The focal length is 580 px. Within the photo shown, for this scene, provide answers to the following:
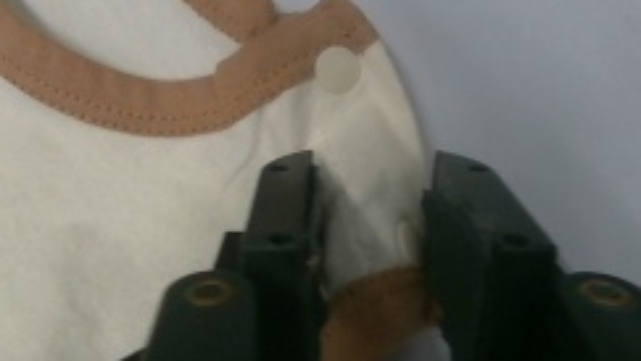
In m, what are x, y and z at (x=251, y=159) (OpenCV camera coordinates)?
(-0.013, -0.004, 0.112)

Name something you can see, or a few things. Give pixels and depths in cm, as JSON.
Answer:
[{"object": "white snap", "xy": [338, 67], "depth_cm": 10.2}]

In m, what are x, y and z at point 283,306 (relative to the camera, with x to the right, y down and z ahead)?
(-0.005, 0.016, 0.072)

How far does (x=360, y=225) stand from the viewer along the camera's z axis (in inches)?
3.60

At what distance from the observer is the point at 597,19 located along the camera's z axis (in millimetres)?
122

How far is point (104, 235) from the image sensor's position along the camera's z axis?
110 millimetres

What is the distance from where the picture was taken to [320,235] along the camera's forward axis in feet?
0.292

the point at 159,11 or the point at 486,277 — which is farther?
the point at 159,11

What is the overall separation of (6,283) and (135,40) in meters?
0.055

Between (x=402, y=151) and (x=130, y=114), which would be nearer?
(x=402, y=151)

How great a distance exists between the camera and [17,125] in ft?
0.384

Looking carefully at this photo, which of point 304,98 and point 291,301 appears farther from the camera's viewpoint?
point 304,98

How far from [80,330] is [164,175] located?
0.033 meters

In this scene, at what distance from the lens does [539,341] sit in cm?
7.2

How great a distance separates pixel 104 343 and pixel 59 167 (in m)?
0.036

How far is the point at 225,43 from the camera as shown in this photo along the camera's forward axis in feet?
0.400

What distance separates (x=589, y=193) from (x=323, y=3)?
6.6 centimetres

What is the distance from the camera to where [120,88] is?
11.9cm
